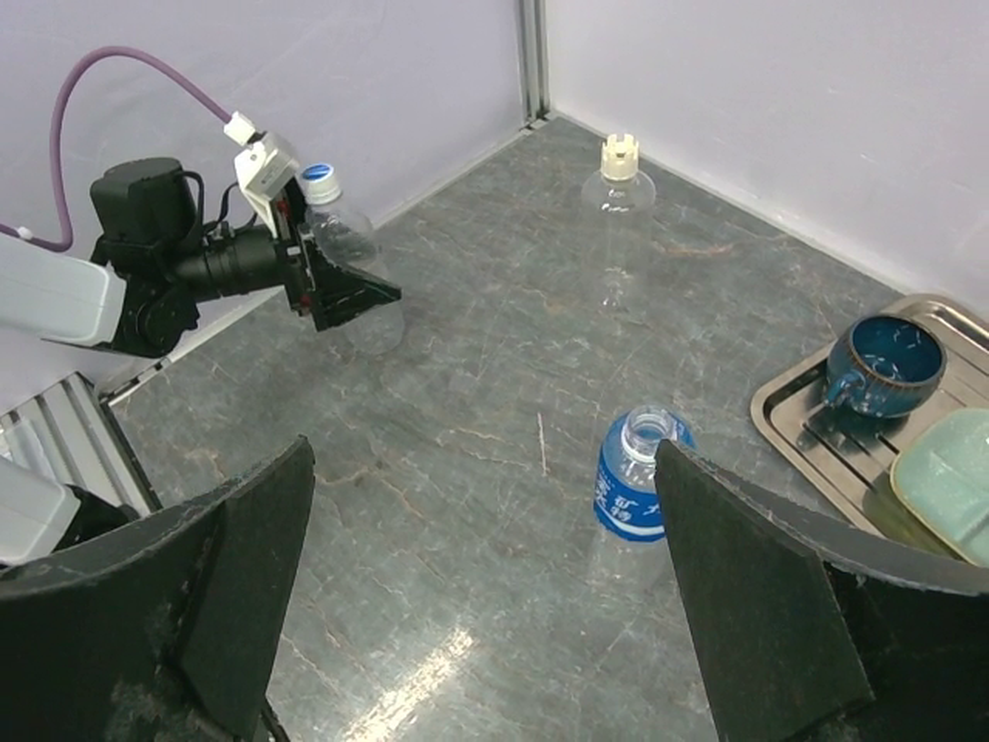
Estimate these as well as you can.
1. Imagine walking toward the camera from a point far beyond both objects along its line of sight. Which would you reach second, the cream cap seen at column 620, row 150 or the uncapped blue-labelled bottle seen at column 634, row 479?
The uncapped blue-labelled bottle.
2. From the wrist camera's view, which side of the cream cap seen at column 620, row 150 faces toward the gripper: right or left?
Left.
